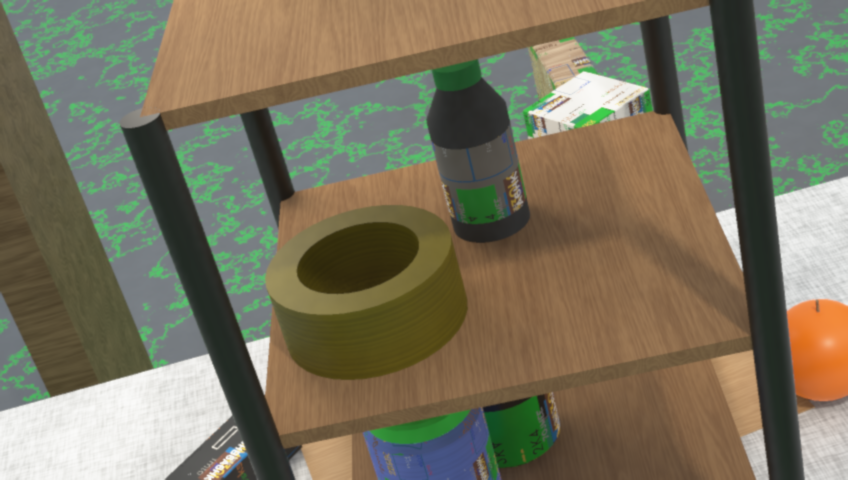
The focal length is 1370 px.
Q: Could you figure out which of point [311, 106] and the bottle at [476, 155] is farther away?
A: That's point [311, 106].
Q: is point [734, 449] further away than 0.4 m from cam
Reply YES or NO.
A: YES
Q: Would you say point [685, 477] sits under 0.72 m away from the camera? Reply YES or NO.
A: NO
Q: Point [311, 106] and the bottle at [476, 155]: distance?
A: Close to 2.953 m.
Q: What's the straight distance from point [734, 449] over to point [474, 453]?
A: Straight line: 0.213 m.
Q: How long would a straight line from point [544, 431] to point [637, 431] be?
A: Somewhere around 0.071 m.
